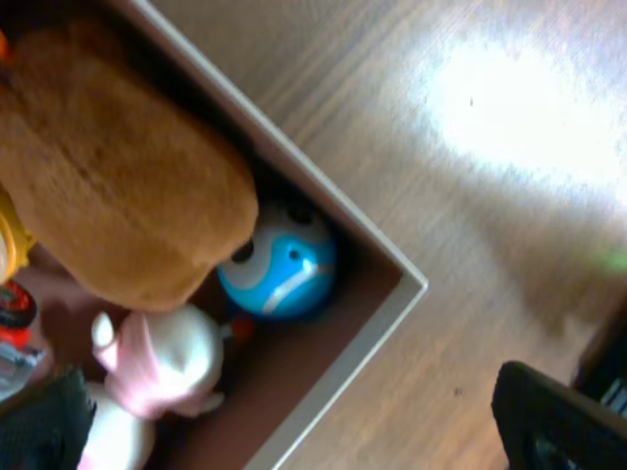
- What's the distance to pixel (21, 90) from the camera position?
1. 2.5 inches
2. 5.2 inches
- 2
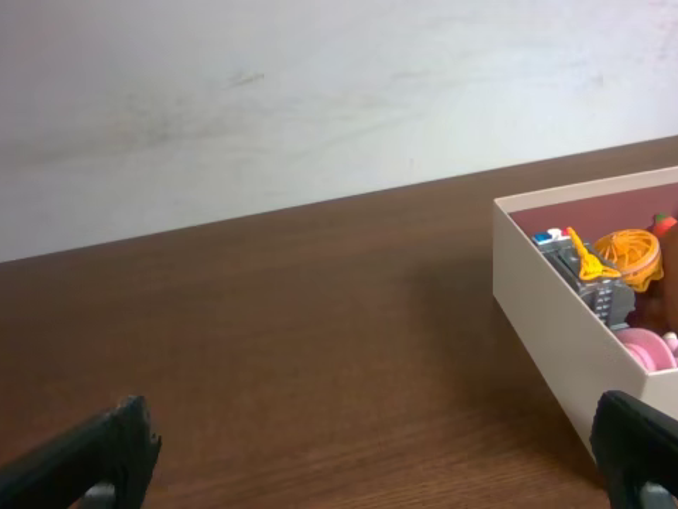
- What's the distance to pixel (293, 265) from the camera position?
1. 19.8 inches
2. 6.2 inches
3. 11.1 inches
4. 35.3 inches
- 1
